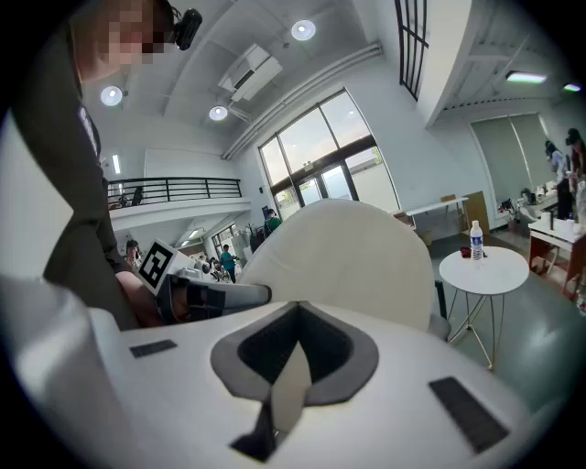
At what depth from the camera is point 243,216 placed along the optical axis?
16.430 ft

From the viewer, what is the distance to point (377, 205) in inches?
118.60

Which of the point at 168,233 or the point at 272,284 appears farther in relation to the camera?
the point at 168,233

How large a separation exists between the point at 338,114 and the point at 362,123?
2.304ft

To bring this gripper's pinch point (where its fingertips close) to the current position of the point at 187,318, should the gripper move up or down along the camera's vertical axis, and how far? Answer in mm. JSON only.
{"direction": "down", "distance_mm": 51}

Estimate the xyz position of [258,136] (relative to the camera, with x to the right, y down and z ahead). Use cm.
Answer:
(-127.1, -322.5, 394.4)

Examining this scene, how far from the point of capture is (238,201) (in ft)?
14.367

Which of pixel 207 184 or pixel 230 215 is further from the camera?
pixel 230 215

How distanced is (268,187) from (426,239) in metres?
4.388

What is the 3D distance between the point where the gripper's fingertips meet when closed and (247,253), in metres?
4.763

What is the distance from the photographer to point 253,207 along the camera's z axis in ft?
15.236

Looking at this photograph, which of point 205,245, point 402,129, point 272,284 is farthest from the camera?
point 205,245

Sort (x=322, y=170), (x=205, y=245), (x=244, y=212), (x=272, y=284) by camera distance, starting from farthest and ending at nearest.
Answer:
(x=205, y=245), (x=244, y=212), (x=322, y=170), (x=272, y=284)

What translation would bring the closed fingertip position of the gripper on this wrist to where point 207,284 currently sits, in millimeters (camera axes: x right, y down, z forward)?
(-96, 6, 31)

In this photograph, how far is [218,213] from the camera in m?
3.997

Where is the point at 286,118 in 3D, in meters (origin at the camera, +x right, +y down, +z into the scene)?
(-0.328, -3.434, 3.437)

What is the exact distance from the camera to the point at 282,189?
4231 mm

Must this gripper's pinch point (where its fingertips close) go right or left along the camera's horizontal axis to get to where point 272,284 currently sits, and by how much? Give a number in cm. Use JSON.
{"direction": "left", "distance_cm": 2.5}

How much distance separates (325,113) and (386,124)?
1.732 m

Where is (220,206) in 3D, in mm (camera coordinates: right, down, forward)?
(-2379, -833, 3926)

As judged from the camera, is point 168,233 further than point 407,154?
Yes

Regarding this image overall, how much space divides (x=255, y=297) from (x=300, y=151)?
4.340 m

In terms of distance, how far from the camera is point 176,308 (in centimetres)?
12.2

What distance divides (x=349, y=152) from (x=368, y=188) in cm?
100.4

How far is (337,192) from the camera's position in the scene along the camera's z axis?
344.5 centimetres

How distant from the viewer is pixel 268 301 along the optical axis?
0.529ft

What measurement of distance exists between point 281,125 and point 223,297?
496.8cm
